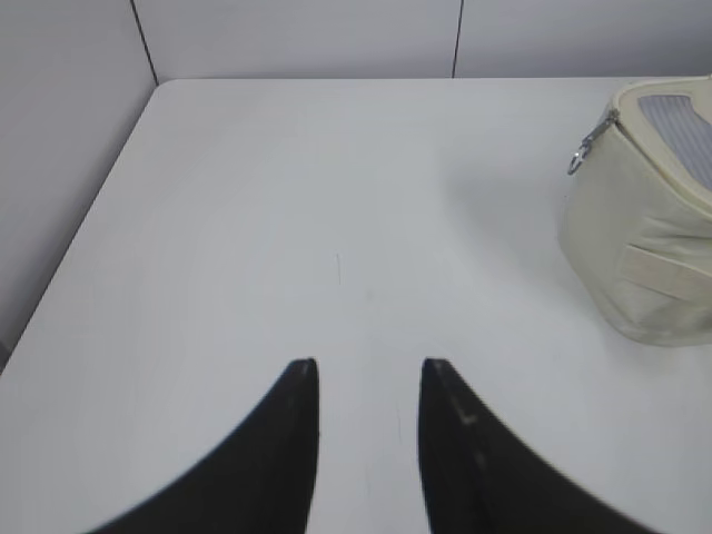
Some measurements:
The surface at (42, 126) lies at a distance from the surface at (8, 487) of about 30.6 cm.
Straight-line distance, the surface at (574, 45) to the surface at (251, 396): 60.8 cm.
A string stretched from the surface at (259, 139) to the surface at (690, 73) would measure 58.6 cm.
The camera's distance to the surface at (259, 139) comes out to 60.9 cm.
By my estimate, the surface at (574, 45) is 71.6 cm from the camera.
